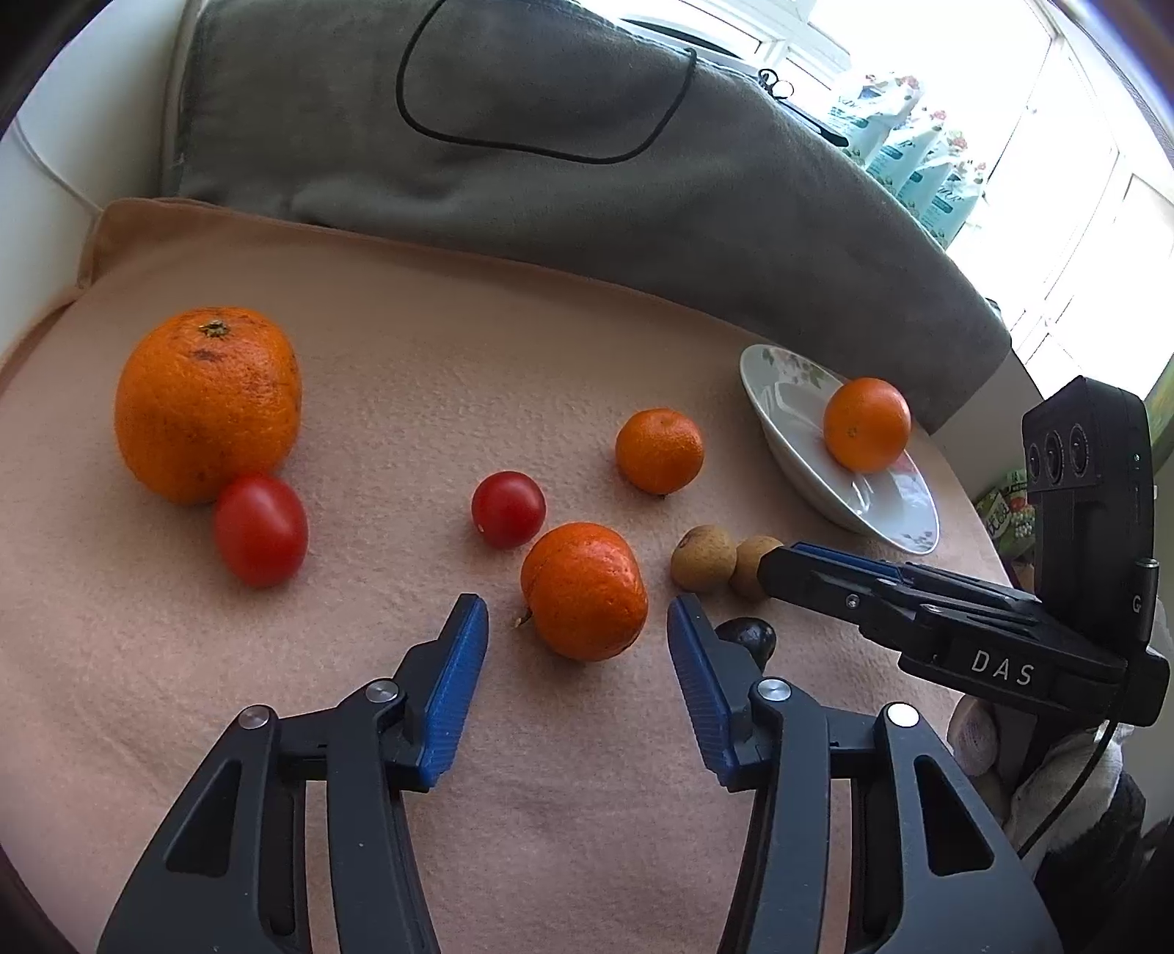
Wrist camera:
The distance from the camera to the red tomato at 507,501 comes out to 0.142 meters.
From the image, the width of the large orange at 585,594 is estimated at 0.032 meters.
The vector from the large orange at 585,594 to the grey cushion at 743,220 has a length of 0.264 meters.
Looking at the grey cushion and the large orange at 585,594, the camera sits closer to the large orange.
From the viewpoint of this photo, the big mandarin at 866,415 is 0.240 meters away.
